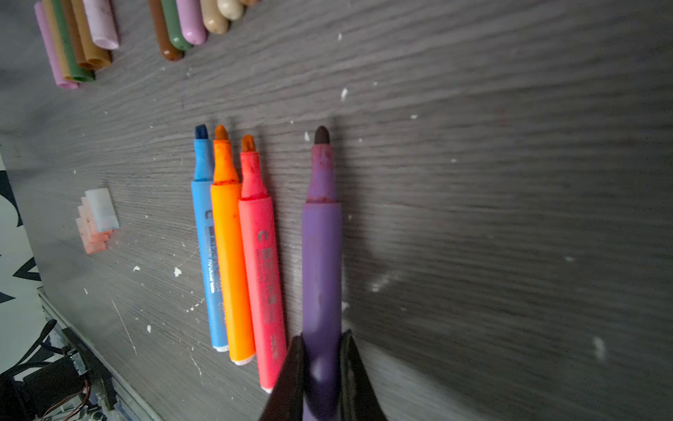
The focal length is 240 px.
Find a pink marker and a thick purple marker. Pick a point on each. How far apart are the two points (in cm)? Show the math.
Pink marker: pixel (64, 84), depth ≈ 19.3 cm
Thick purple marker: pixel (321, 218), depth ≈ 7.9 cm
Difference across the image ≈ 23.5 cm
Depth difference = 19.3 − 7.9 = 11.4 cm
Straight-line distance = √(difference across the image² + depth difference²) = √(23.5² + 11.4²) = 26.1 cm
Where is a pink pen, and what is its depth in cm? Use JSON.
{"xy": [190, 16], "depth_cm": 10.6}
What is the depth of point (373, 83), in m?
0.079
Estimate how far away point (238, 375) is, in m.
0.163
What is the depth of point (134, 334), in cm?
25.9
